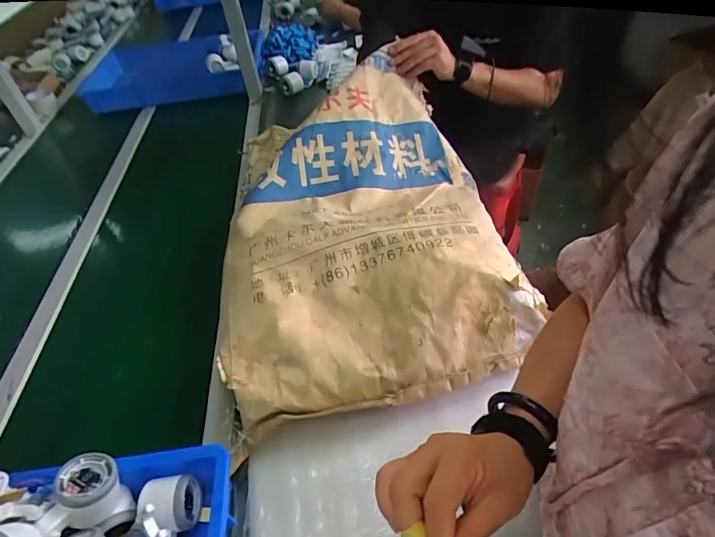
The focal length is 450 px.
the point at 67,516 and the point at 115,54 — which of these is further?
the point at 115,54

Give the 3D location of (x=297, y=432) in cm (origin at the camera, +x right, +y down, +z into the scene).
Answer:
(-7.6, 20.6, 56.2)

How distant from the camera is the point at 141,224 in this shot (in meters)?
1.562

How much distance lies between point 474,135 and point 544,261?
86.5cm

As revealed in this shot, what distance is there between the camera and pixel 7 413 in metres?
0.682

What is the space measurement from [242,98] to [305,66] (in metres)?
0.211

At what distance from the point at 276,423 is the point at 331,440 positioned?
7.4 centimetres

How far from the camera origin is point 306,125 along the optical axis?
822 mm

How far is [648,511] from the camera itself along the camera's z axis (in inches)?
9.89

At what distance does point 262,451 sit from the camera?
0.557 m

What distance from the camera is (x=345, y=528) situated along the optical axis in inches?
20.02

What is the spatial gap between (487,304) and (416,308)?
0.092 meters

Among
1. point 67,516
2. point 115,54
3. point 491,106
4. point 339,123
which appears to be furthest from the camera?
point 115,54

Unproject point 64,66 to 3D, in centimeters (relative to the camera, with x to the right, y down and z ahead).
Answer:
(-108.2, -74.5, 164.7)

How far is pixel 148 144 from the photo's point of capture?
125.2 cm

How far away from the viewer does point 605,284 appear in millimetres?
332

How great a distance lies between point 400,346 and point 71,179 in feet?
4.382

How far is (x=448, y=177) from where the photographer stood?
830mm

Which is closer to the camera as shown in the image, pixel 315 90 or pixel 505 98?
pixel 505 98

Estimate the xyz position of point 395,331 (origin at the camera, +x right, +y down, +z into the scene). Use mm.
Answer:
(51, 83, 592)

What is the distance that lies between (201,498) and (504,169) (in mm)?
1171

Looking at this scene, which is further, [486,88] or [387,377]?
[486,88]

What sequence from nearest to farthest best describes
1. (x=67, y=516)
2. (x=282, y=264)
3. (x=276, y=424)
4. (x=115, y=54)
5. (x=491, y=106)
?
(x=67, y=516) → (x=276, y=424) → (x=282, y=264) → (x=491, y=106) → (x=115, y=54)
